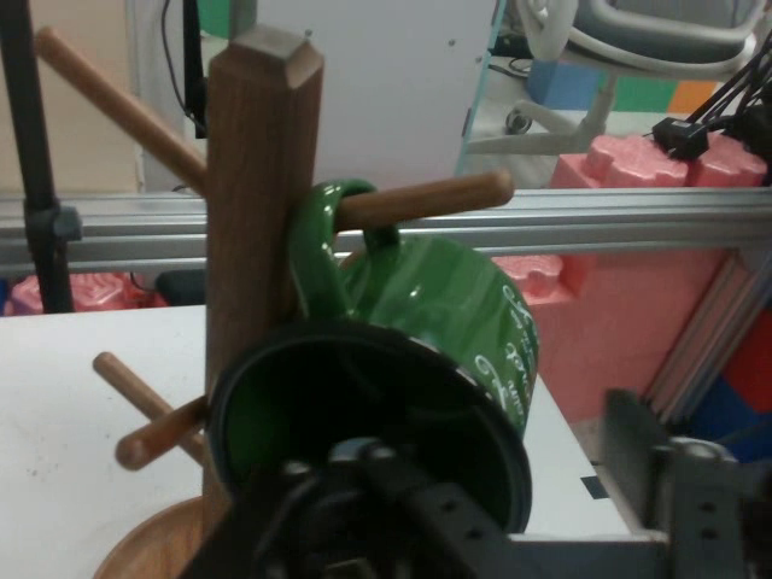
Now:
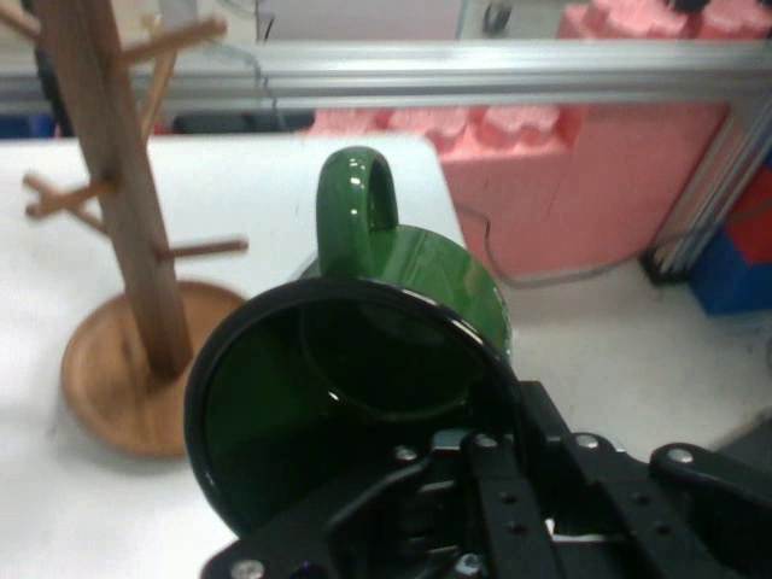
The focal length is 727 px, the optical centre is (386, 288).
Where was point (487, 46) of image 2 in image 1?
hidden
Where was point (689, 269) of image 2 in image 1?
[689, 421]
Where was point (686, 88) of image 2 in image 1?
[700, 237]
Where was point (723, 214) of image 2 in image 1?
[723, 362]
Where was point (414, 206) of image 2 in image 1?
hidden
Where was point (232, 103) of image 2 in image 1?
hidden
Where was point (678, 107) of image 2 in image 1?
[680, 256]
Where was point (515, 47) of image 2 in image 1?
[535, 196]
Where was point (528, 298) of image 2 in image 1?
hidden
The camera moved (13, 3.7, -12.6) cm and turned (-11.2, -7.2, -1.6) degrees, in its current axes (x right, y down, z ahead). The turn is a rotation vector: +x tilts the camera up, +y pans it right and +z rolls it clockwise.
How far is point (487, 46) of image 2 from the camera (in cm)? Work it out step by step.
In image 1: hidden, so can't triangulate
Depth by eye ≈ 95.9 cm
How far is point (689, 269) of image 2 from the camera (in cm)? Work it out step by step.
In image 1: (689, 421)
Lens distortion: small
With the camera's turn undone = (689, 421) rotated by (11.2, 7.2, 1.6) degrees = (794, 291)
Disparity in x = 794 - 689 = 105 px
Pixels from centre = 794 - 386 = 408 px
Depth = (focal length × move right - pixels from centre × move ahead) / disparity = (727 × 13 - 408 × (-12.6)) / 105 = (9451 - (-5140.8)) / 105 = 14591.8 / 105 = 139.0 cm
